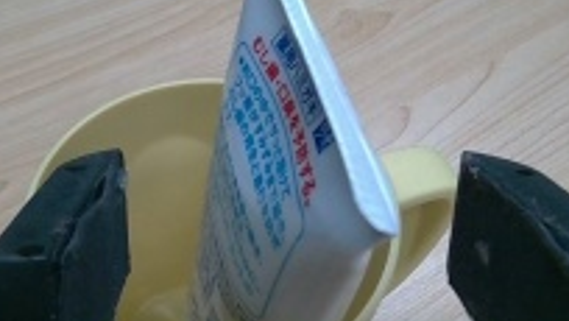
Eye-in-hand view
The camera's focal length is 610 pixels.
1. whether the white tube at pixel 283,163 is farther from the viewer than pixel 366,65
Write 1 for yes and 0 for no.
0
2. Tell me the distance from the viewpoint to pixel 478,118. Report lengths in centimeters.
31.0 cm.
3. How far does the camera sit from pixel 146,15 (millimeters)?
340 mm.
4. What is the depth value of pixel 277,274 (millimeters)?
97 mm.
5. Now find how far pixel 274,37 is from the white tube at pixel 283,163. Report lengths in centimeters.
2.2 cm.
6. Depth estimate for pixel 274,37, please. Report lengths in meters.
0.102 m.
